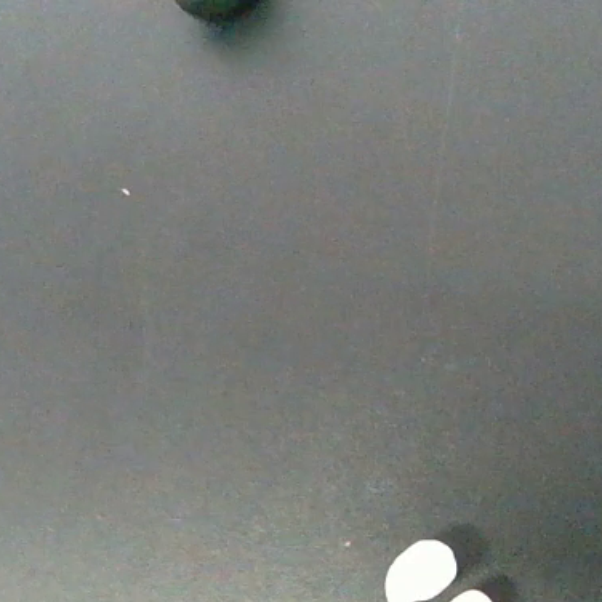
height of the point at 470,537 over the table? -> Around 0.0 cm
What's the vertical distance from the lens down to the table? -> Around 18.7 cm
